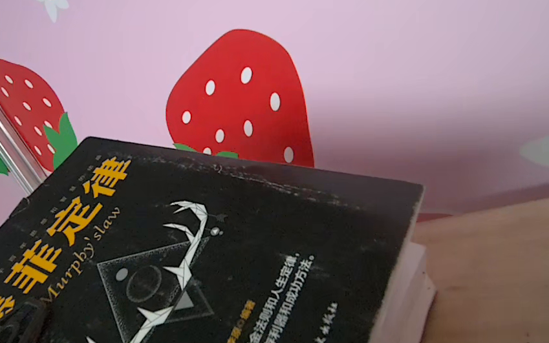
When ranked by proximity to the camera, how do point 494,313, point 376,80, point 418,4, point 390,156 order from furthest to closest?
1. point 390,156
2. point 376,80
3. point 418,4
4. point 494,313

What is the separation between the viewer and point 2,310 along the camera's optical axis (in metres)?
0.171

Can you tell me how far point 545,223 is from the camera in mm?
211

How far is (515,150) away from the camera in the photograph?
0.301 m

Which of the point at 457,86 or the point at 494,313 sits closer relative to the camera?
the point at 494,313

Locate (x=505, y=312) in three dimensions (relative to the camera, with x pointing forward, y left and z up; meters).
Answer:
(0.182, -0.086, -0.050)

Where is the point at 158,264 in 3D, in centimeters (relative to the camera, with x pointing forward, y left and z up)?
(16.9, 4.8, -3.5)

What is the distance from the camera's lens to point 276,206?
180 millimetres

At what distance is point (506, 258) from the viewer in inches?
8.06

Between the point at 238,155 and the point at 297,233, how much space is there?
0.263 meters

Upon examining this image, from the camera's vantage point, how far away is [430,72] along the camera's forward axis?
0.986ft

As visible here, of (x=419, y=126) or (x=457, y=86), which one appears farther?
(x=419, y=126)

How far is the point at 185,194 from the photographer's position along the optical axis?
0.195 m

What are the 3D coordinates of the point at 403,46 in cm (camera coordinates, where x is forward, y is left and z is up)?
(30.1, -7.9, 7.5)

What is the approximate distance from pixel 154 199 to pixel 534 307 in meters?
0.155

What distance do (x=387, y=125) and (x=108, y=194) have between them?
0.209 meters

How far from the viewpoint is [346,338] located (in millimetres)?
140

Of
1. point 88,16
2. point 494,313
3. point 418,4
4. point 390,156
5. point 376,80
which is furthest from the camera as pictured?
point 88,16

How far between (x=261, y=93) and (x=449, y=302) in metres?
0.225

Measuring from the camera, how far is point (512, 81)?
28.2 centimetres

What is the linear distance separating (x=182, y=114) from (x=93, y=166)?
8.62 inches

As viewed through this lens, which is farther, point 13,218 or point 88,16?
point 88,16

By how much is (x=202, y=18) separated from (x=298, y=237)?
0.255m
